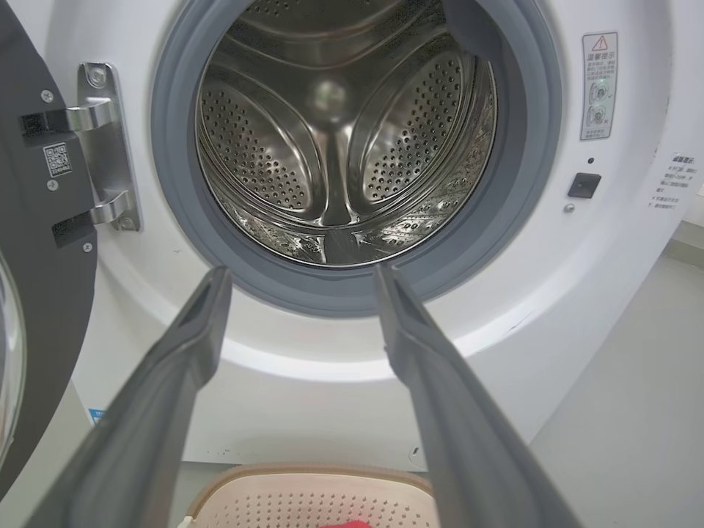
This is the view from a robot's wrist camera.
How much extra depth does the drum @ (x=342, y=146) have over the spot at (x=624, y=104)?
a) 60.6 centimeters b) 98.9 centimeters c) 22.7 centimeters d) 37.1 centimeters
d) 37.1 centimeters
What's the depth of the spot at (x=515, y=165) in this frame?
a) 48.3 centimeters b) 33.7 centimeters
b) 33.7 centimeters
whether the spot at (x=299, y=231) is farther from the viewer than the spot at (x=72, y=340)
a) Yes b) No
a) Yes
